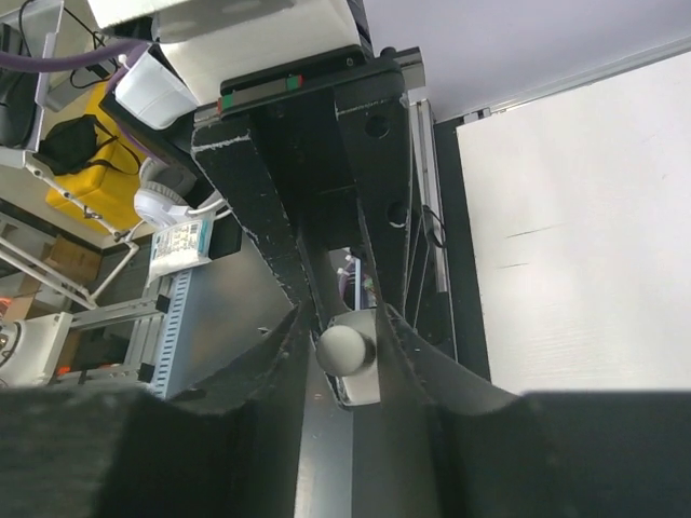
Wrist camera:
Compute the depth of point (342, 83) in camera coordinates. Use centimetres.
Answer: 12.7 cm
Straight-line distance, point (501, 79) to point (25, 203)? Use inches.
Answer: 99.6 in
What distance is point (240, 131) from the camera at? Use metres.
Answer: 0.129 m
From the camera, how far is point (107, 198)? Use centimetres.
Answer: 214.3 cm
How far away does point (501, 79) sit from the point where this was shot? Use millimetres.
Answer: 659 mm
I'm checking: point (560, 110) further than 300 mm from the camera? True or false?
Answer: true
